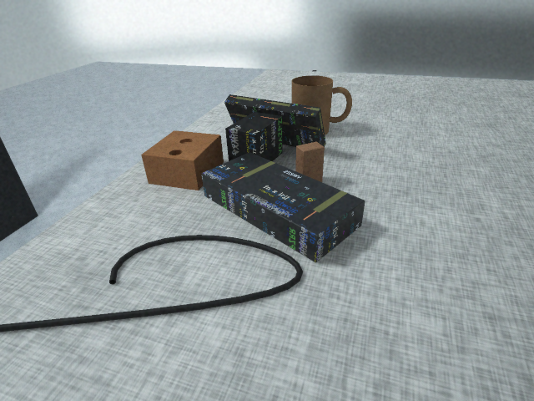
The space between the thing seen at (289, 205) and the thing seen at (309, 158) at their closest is 20 mm.
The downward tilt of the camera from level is 33°.
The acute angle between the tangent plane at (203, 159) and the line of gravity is 0°.
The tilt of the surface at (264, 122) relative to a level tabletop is 1°.
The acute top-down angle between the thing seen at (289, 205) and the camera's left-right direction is 45°.
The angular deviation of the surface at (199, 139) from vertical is 90°.
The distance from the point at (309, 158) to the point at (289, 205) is 104 mm.
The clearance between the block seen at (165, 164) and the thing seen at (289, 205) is 19 mm.
